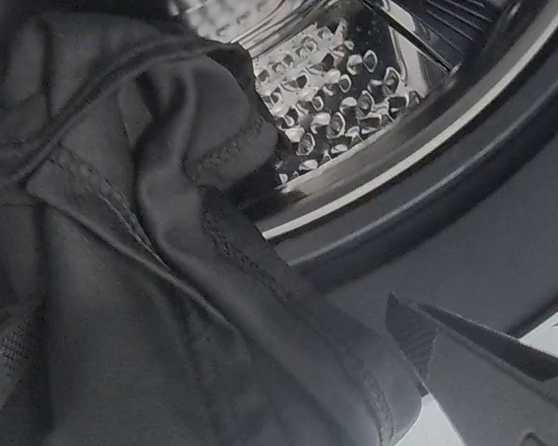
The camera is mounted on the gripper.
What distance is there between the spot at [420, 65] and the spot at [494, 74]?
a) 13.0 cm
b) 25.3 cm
a
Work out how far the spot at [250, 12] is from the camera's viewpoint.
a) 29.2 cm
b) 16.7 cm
a
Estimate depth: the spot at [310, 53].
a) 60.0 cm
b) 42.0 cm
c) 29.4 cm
c
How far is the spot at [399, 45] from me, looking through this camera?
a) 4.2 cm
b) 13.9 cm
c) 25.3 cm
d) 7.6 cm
c
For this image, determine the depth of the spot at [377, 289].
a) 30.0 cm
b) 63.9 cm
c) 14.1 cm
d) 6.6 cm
c
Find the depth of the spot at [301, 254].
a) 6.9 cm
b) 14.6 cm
b
